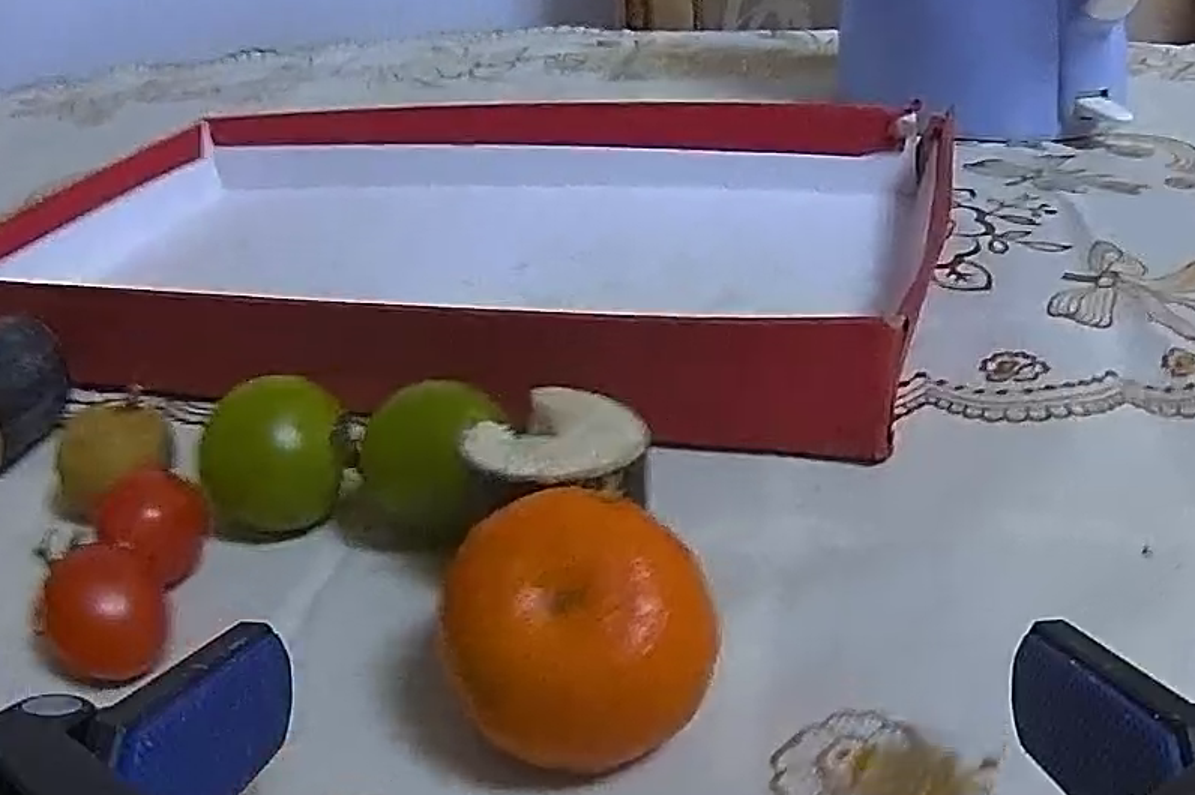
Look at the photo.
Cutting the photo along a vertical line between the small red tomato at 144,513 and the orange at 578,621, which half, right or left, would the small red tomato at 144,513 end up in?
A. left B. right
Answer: A. left
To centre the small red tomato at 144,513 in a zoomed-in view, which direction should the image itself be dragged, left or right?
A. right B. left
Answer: A. right
